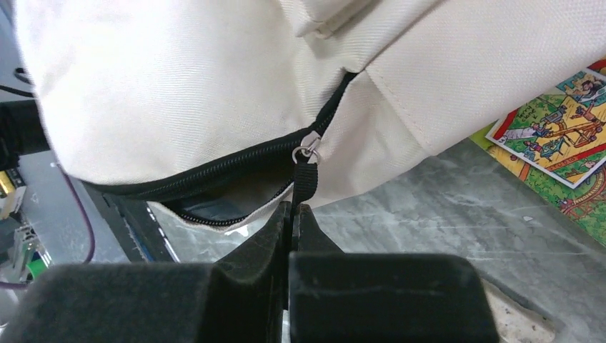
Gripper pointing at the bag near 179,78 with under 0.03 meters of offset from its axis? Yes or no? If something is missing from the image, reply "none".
no
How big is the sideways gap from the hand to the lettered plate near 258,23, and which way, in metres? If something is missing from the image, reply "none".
none
